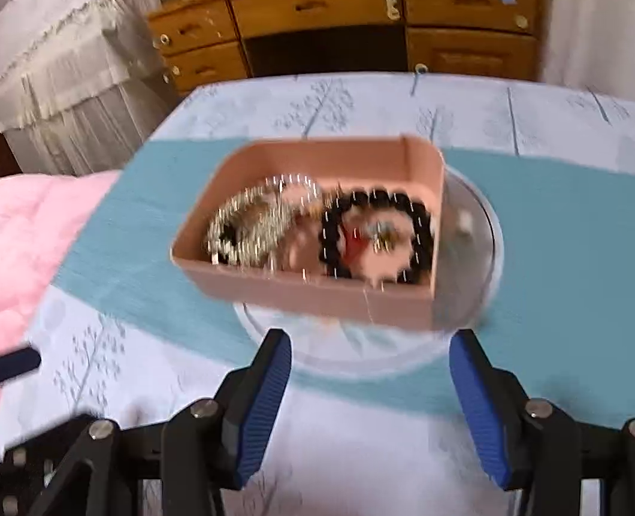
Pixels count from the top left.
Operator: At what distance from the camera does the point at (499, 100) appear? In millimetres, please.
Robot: 335 millimetres
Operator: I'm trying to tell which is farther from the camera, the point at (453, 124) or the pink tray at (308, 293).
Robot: The point at (453, 124)
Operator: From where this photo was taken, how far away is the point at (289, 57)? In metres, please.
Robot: 1.027 metres
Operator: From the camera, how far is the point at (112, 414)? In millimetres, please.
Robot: 229 millimetres
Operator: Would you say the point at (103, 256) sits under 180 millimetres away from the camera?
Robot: No
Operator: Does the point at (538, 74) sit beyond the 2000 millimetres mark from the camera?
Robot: No
